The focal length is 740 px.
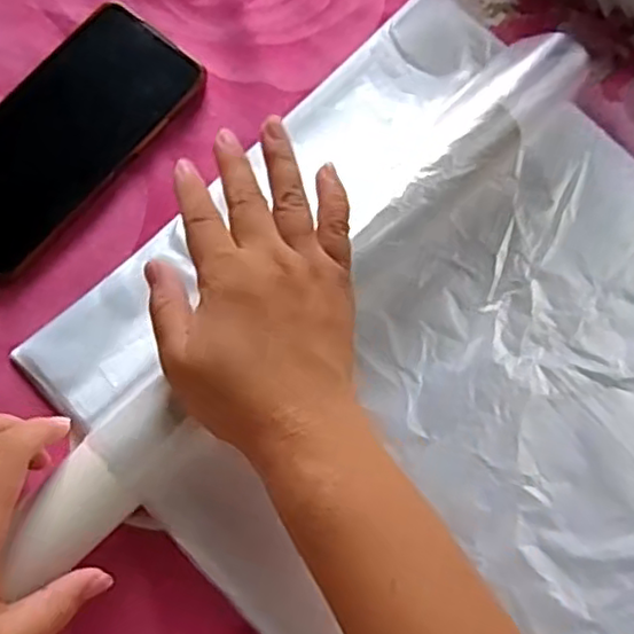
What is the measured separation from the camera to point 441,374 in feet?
1.257

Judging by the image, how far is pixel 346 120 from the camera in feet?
1.302

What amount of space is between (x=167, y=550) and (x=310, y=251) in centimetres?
16.0

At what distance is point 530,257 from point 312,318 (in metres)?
0.145

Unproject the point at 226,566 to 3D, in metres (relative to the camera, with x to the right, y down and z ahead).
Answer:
(-0.046, 0.119, 0.350)

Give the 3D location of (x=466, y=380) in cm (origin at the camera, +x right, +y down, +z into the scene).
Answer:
(7.0, 3.1, 38.4)

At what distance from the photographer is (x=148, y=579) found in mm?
350

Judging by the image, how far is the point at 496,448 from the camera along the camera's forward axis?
1.246ft

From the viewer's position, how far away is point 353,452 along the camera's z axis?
0.966 feet

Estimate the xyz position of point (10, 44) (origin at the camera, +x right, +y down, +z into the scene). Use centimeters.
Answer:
(-17.7, -15.7, 40.0)

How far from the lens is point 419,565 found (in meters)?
0.271

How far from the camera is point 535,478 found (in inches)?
14.94

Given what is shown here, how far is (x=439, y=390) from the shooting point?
381mm

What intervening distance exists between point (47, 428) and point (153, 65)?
0.681ft

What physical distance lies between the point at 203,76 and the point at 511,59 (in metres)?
0.163

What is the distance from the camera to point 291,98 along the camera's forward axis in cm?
40.9
